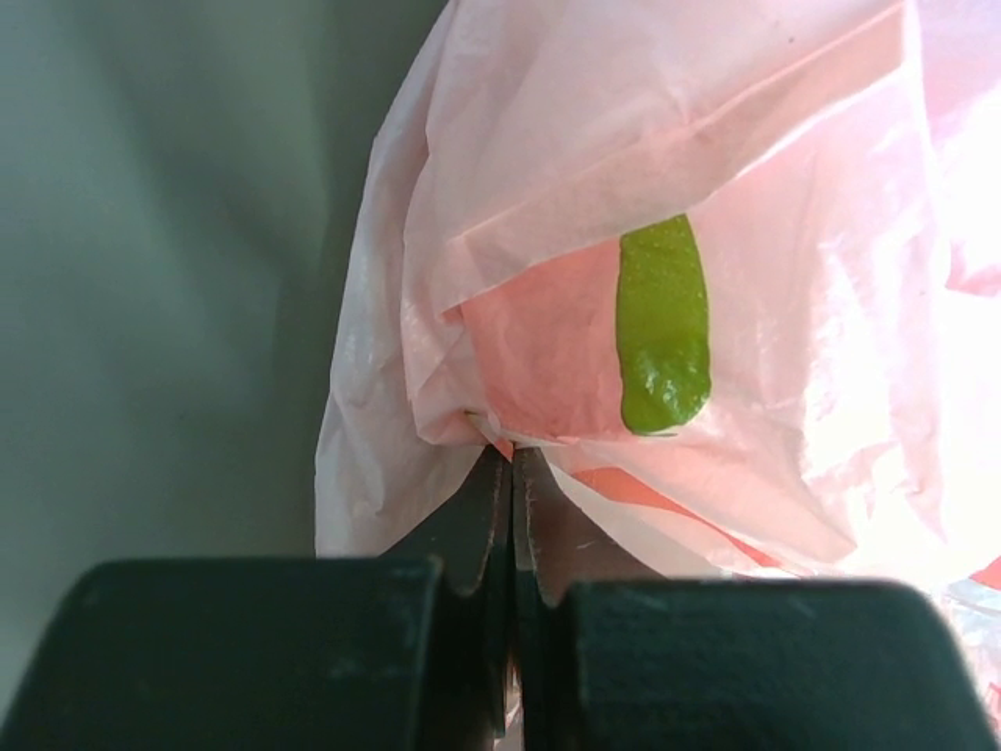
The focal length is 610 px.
Actual length of the green fruit at (x=665, y=329), please. Use centimetres. Answer: 5.2 cm.
